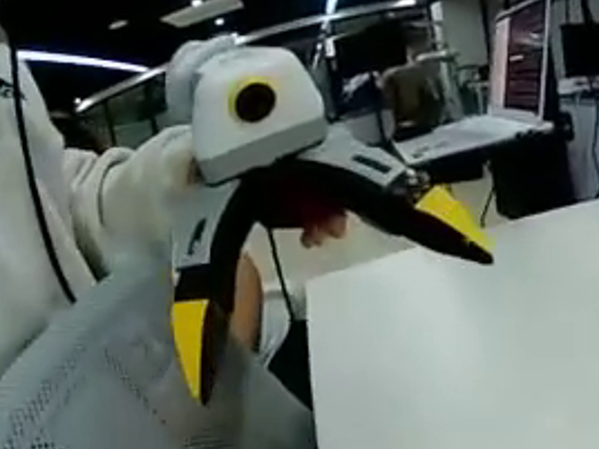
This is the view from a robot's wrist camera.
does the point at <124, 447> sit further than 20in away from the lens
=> No.
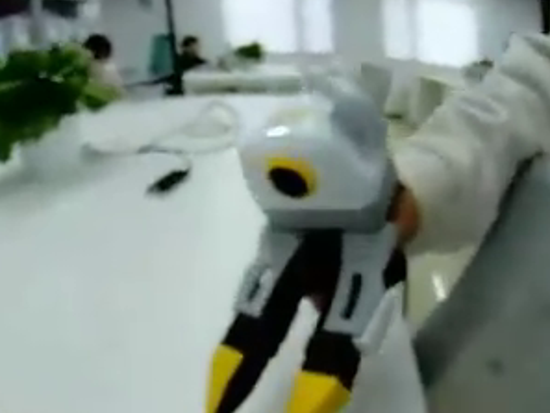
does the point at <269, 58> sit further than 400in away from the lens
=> No.
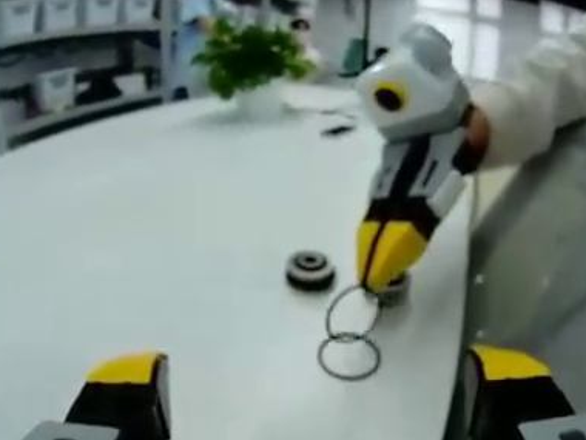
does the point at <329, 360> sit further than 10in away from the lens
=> No.
